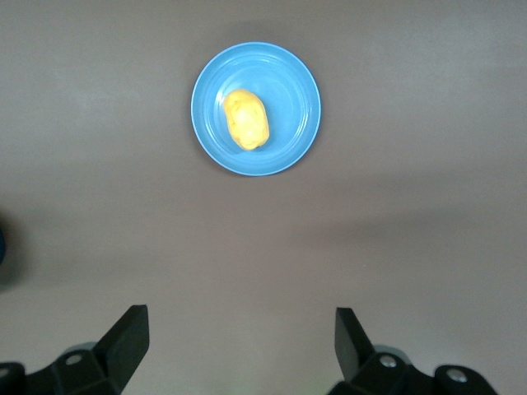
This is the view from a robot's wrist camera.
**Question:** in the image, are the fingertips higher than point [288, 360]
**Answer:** Yes

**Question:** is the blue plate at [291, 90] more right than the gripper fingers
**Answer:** Yes

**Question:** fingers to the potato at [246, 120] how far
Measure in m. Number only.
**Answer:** 0.345

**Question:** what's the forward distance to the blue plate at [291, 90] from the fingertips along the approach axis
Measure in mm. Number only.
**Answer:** 358

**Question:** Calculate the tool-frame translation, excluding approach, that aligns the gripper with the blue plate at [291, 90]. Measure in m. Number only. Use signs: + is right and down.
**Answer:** [0.055, -0.189]

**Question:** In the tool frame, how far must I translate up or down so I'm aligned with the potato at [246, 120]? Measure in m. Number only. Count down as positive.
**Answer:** -0.138

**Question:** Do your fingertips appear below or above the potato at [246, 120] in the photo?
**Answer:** Below

